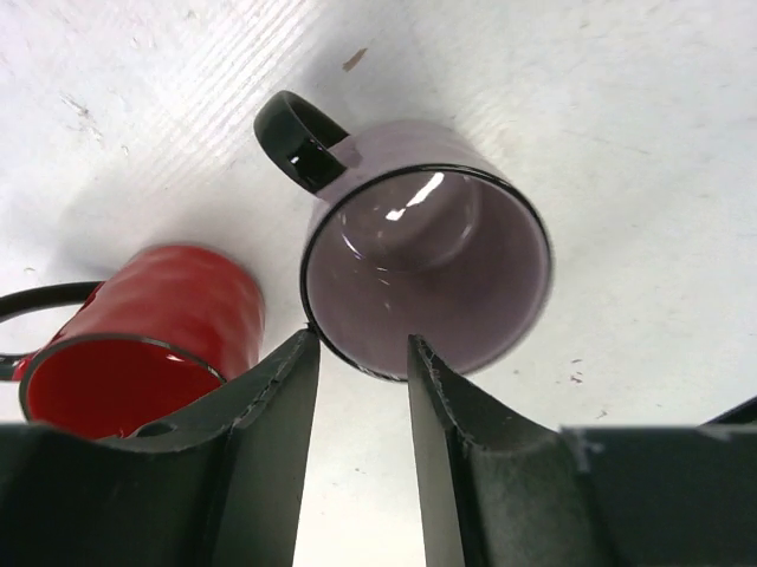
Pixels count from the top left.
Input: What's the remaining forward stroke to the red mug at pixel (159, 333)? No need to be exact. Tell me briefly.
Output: Still 15mm.
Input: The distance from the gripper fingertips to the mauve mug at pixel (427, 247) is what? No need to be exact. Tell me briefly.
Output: About 107mm from the mauve mug at pixel (427, 247).
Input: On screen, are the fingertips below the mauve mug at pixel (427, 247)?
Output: Yes.
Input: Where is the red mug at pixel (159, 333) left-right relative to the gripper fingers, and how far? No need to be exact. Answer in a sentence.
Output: It's 77mm left.
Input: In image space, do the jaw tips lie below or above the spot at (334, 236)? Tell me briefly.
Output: In the picture, the jaw tips are below the spot at (334, 236).
